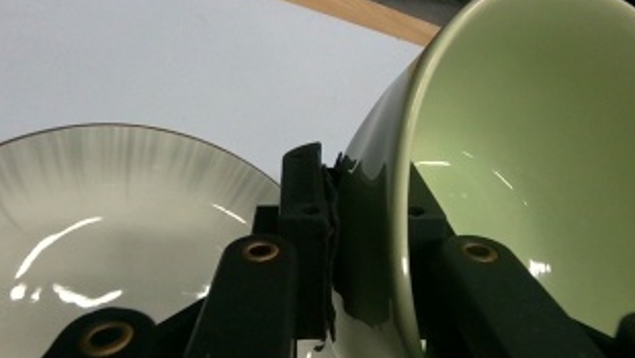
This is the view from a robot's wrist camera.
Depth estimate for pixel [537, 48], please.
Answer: about 0.144m
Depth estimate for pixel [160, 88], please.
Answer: about 0.263m
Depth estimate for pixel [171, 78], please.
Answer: about 0.272m
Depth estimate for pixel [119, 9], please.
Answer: about 0.282m
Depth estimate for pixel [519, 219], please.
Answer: about 0.185m
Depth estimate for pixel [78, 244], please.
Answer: about 0.184m
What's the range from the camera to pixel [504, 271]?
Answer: about 0.068m
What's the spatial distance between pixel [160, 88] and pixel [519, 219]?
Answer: about 0.206m
